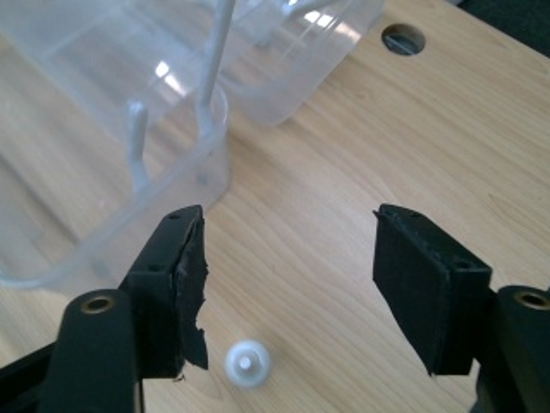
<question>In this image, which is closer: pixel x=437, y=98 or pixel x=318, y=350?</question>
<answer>pixel x=318, y=350</answer>
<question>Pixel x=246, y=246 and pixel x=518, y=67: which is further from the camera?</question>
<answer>pixel x=518, y=67</answer>
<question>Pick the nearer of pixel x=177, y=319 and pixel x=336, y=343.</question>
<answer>pixel x=177, y=319</answer>
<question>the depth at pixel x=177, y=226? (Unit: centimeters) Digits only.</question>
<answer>9.1</answer>
